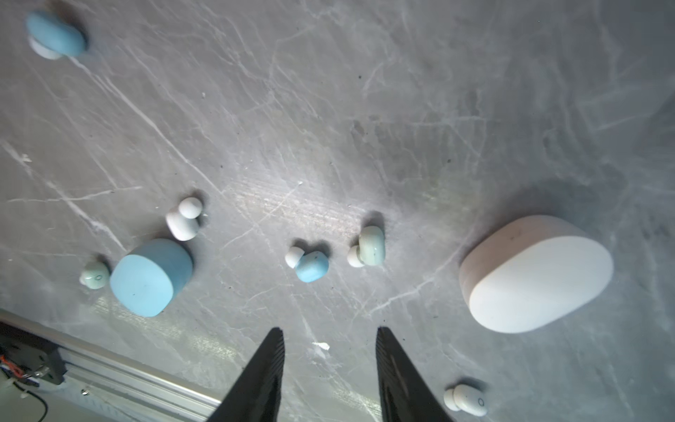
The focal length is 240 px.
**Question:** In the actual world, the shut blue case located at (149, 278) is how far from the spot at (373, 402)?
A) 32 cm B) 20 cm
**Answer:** B

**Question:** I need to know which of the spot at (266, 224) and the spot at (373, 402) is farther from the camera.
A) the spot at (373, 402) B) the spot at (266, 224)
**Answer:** A

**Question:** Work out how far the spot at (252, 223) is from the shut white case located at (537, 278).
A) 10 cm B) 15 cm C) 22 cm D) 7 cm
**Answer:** B

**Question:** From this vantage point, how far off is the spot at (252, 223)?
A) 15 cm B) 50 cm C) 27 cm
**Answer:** A

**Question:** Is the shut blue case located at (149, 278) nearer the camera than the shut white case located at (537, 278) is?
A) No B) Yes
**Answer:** A

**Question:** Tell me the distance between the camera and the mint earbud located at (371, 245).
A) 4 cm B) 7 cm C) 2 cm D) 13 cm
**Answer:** D

